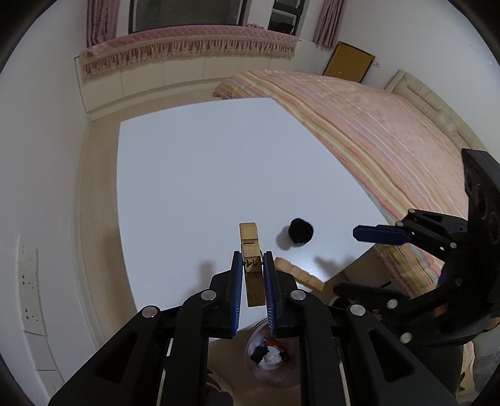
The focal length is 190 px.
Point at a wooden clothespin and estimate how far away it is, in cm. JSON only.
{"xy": [251, 250], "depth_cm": 12.4}
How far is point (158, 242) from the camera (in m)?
0.178
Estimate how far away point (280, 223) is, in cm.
21.7
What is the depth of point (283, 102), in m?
0.623
